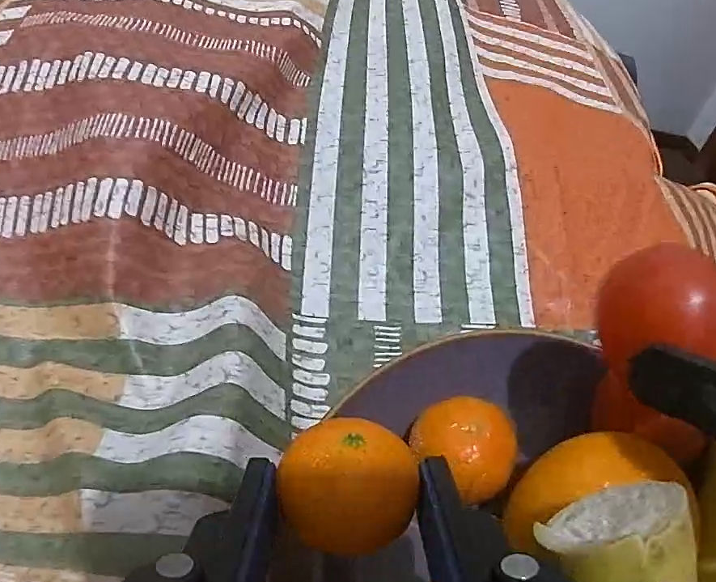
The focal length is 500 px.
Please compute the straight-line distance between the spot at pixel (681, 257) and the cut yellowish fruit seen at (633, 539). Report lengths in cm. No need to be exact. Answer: About 8 centimetres
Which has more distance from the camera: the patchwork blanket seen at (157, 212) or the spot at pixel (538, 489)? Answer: The patchwork blanket seen at (157, 212)
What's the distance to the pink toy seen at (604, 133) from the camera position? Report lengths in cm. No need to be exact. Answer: I can't answer that: there isn't a pink toy in the photo.
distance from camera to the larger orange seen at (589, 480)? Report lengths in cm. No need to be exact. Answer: About 12 centimetres
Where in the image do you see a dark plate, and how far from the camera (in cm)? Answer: (431, 361), 18 centimetres
